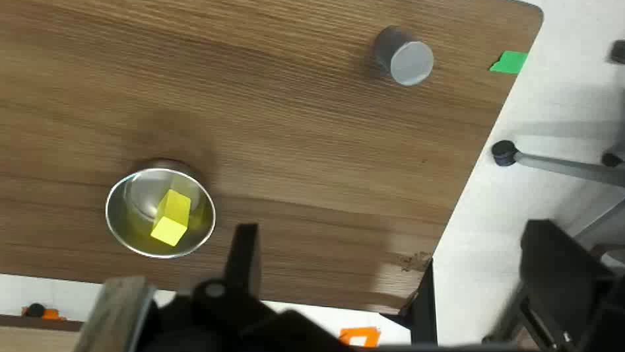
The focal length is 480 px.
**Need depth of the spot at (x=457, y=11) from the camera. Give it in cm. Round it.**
51 centimeters

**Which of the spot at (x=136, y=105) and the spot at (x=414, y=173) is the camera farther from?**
the spot at (x=414, y=173)

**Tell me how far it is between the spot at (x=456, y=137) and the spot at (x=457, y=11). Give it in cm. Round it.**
15 centimeters

